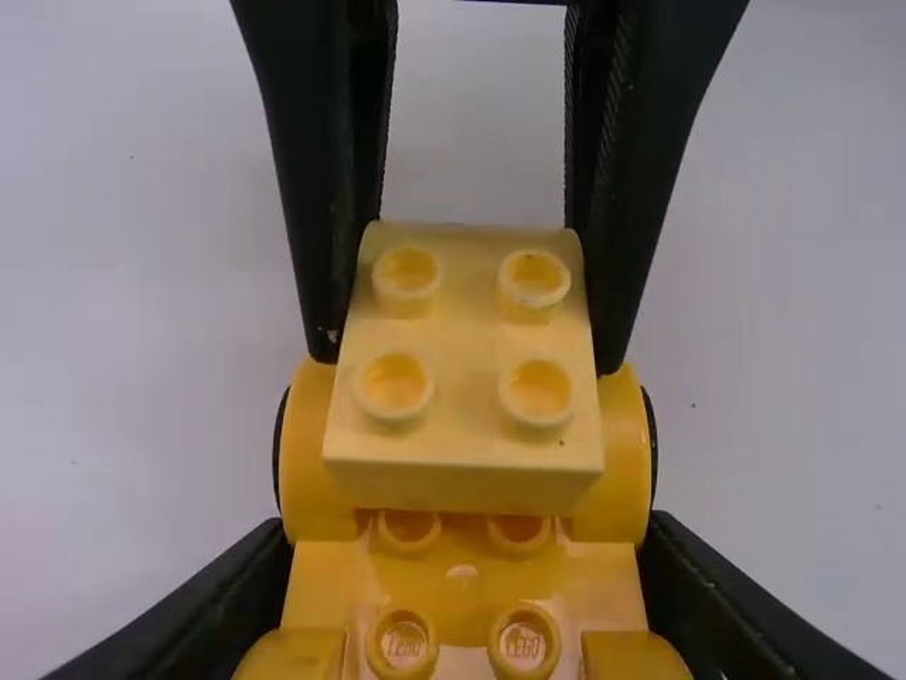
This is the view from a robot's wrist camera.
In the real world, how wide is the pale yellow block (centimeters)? ~3.3 cm.
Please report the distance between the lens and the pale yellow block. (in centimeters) ~7.0 cm.
